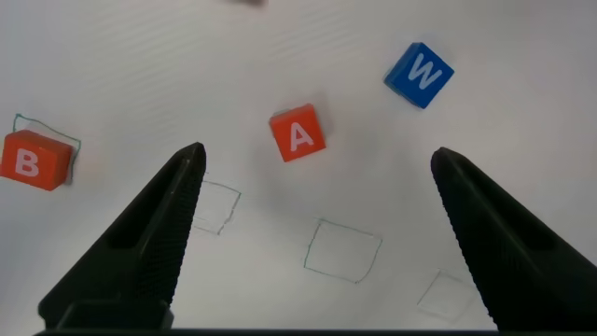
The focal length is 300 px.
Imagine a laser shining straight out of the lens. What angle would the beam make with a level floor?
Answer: ~68 deg
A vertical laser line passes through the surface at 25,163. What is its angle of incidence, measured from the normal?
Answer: ~1 deg
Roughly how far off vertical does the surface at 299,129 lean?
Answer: ~89 deg
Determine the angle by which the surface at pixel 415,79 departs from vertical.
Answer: ~85 deg
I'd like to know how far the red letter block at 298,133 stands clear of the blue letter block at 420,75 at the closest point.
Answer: ~4.8 cm
